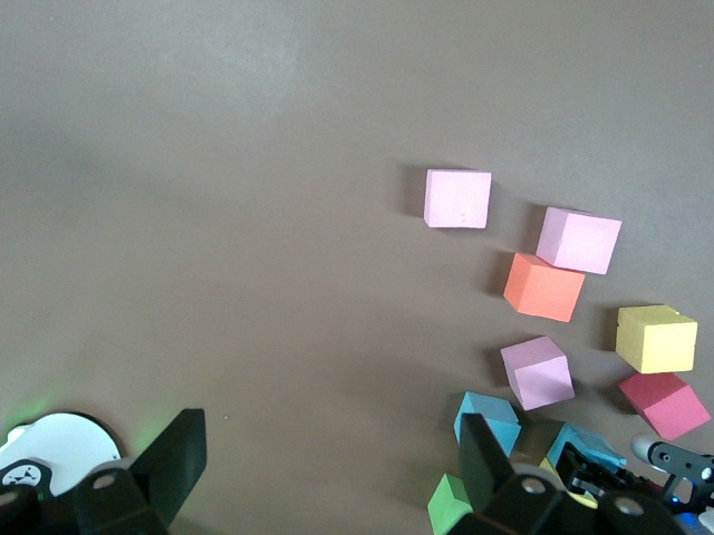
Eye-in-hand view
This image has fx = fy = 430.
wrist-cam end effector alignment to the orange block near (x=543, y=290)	right 219 millimeters, up 13 millimeters
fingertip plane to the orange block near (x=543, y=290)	332 millimeters
